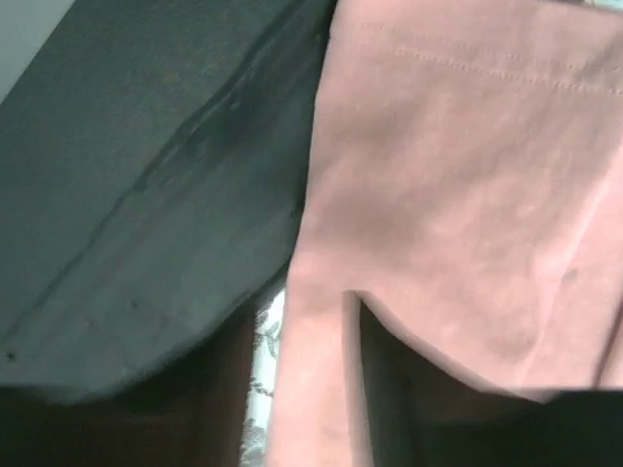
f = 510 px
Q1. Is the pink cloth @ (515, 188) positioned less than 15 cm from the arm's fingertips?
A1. yes

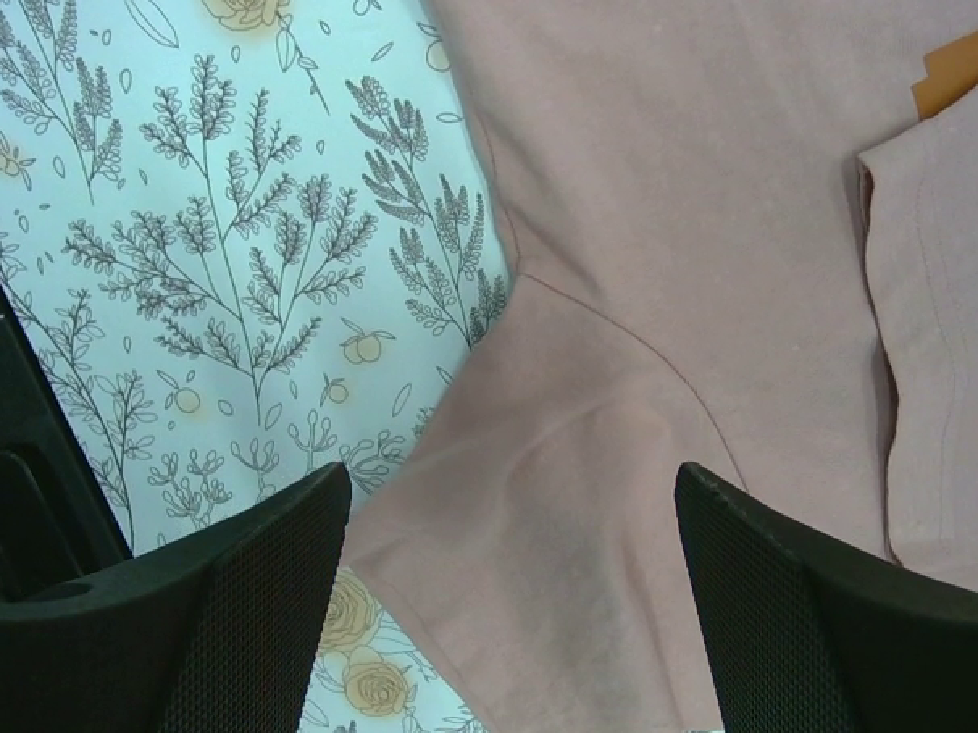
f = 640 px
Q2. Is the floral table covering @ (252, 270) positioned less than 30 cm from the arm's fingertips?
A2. yes

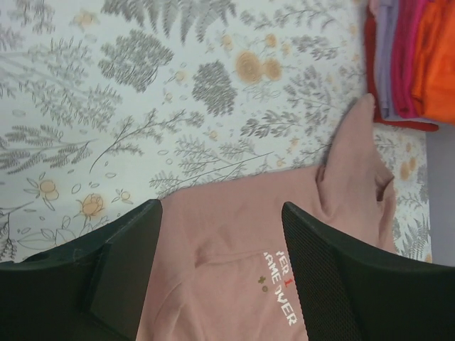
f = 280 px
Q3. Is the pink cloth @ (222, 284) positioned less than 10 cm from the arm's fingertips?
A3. no

